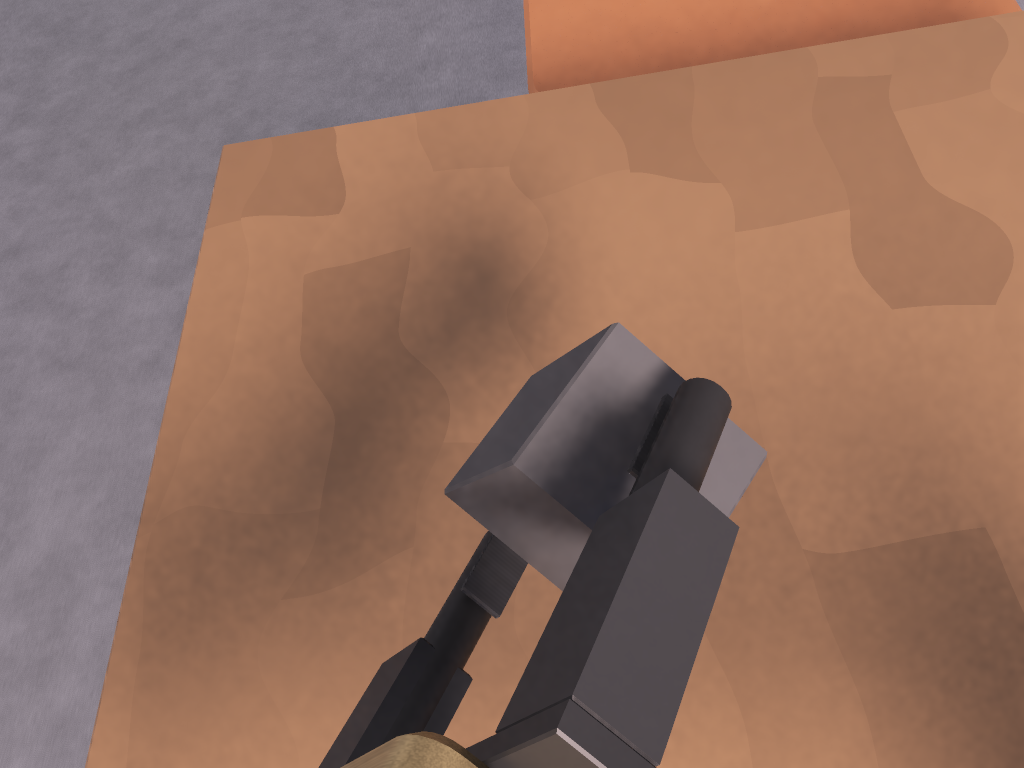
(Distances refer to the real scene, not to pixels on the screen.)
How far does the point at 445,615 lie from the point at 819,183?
36.1 centimetres

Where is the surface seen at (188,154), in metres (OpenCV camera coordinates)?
(-0.563, -0.399, 1.748)

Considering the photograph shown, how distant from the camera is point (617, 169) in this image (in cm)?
56.0

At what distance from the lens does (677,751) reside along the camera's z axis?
0.358 meters

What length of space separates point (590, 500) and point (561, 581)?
0.054 metres

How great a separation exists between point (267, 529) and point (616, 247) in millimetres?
225

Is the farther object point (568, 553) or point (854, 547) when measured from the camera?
point (854, 547)

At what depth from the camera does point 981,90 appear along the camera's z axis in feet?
1.808

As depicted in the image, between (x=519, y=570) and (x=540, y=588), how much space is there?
0.450ft

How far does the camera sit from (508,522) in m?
0.257

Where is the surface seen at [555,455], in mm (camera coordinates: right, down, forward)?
(10, 16, 224)

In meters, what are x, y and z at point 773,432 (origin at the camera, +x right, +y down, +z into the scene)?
(0.113, 0.021, 0.435)

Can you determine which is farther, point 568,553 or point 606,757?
point 568,553

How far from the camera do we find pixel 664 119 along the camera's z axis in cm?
58.1

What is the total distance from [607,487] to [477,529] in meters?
0.210

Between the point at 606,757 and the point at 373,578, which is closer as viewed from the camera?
the point at 606,757

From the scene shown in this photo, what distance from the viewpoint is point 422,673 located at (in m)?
0.246

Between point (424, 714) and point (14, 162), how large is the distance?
1875 millimetres

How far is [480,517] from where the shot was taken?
0.270 meters

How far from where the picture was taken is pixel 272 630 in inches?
16.34

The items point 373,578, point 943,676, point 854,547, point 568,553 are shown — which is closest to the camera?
point 568,553

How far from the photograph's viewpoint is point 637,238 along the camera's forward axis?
20.60 inches

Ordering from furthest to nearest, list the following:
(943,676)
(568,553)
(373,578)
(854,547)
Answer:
(373,578) → (854,547) → (943,676) → (568,553)
